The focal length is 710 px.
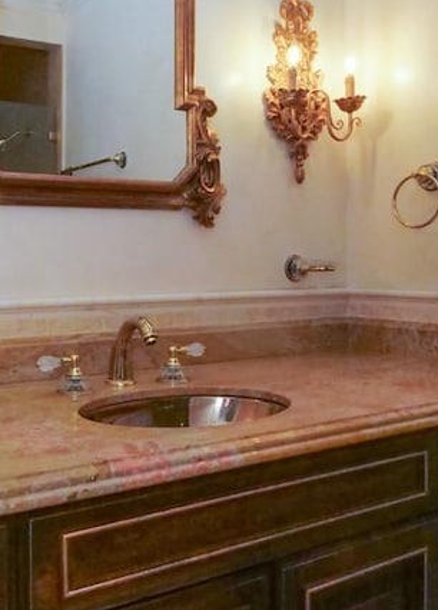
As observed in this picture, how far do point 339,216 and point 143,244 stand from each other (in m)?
0.75

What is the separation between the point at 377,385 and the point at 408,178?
736 millimetres

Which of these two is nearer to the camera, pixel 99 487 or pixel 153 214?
pixel 99 487

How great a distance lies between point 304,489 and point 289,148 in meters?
1.18

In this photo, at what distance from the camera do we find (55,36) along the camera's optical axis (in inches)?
65.3

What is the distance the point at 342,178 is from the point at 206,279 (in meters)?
0.64

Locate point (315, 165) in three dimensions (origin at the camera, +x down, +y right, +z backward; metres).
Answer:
(-0.44, 0.30, -2.24)

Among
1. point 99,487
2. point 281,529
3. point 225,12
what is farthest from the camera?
point 225,12

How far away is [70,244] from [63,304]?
0.15 meters

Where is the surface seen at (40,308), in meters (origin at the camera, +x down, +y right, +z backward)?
(0.01, -0.44, -1.69)

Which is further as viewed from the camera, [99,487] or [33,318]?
[33,318]

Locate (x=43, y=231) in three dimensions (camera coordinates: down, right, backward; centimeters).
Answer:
(-18, -43, -169)

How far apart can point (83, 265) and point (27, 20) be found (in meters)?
0.61

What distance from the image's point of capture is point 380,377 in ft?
5.90

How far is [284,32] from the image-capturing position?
2100 millimetres

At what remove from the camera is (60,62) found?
1.67m

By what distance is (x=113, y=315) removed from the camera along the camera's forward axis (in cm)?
181

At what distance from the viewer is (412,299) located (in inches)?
85.4

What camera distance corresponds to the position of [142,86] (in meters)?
1.83

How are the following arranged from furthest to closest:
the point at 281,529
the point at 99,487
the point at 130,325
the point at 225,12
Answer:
the point at 225,12
the point at 130,325
the point at 281,529
the point at 99,487

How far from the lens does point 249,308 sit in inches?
82.2

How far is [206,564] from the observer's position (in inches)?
45.9

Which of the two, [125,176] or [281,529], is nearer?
[281,529]
